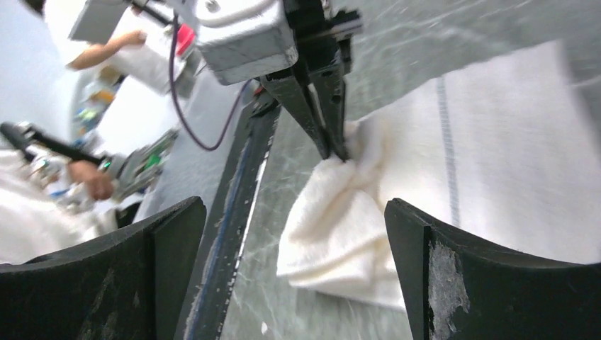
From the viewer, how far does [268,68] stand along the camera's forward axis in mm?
144

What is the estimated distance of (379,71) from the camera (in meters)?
0.350

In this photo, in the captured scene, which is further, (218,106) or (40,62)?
(40,62)

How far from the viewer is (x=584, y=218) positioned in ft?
0.500

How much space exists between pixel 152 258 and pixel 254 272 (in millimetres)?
261

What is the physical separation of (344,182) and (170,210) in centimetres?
15.3

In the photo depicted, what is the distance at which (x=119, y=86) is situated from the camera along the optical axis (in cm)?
270.4

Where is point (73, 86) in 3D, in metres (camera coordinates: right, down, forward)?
(-1.956, -0.687, 2.554)

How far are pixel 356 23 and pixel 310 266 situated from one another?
16.7 cm

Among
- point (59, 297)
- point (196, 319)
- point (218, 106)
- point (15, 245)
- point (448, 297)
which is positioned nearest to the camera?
point (59, 297)

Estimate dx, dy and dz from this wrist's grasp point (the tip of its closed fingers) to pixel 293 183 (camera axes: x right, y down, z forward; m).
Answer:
(-0.009, -0.001, 0.222)

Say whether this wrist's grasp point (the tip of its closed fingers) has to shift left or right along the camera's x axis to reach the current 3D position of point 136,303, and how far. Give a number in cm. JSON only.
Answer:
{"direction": "left", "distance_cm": 4.5}

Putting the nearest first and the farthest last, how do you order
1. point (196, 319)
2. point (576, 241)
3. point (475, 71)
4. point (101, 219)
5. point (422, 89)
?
point (576, 241)
point (475, 71)
point (422, 89)
point (196, 319)
point (101, 219)

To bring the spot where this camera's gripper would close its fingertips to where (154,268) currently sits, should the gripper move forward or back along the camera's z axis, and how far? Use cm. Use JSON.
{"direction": "back", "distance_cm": 4.8}

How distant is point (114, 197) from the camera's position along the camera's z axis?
106.5cm

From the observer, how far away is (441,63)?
0.288 metres

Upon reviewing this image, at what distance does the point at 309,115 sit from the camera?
229 mm

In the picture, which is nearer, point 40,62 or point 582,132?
point 582,132

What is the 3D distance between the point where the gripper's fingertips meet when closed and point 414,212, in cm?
5.8

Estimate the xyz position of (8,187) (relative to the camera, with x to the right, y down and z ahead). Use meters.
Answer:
(-0.920, 0.058, 0.941)

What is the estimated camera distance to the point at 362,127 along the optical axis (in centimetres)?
29.1

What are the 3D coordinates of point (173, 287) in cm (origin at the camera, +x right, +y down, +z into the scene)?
(-5.0, 4.5, 11.5)

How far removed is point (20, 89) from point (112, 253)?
3.231 meters

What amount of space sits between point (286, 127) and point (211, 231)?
0.190 metres

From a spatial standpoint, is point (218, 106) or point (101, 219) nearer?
point (218, 106)

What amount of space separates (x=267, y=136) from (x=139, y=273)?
0.392 meters

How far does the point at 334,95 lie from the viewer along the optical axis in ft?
0.721
